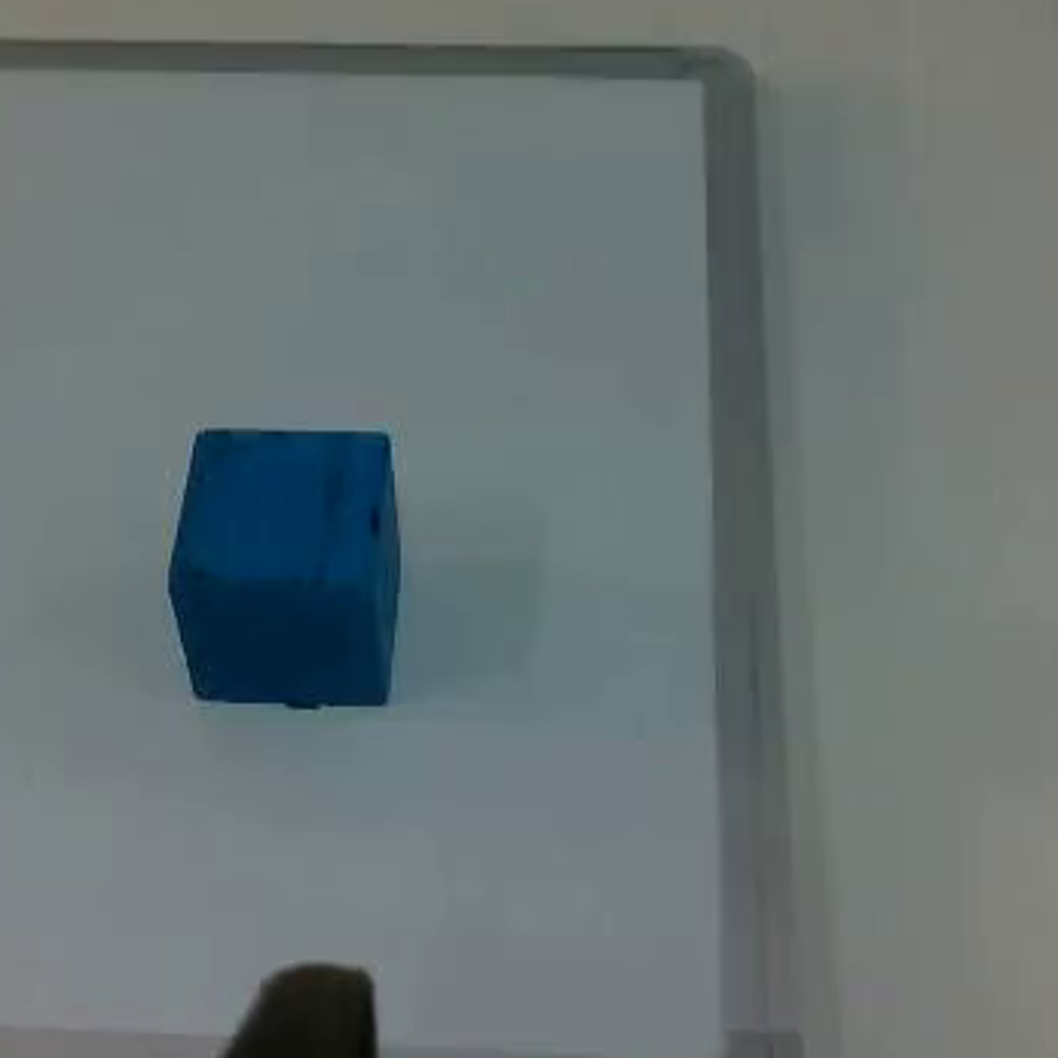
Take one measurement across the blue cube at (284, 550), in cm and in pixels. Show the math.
True size ≈ 6.8 cm
Endpoints: (284, 432), (284, 704)
Size in the image = 704 - 432 = 272 px
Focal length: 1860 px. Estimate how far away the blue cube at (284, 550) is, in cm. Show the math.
Distance from the camera = focal length * true size / size in the image = 1860 * 6.8 / 272 = 46.5 cm
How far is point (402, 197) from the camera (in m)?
0.596
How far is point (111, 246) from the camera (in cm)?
58.8
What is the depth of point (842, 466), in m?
0.520
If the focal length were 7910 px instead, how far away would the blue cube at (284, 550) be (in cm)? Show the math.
Distance from the camera = focal length * true size / size in the image = 7910 * 6.8 / 272 = 197.8 cm
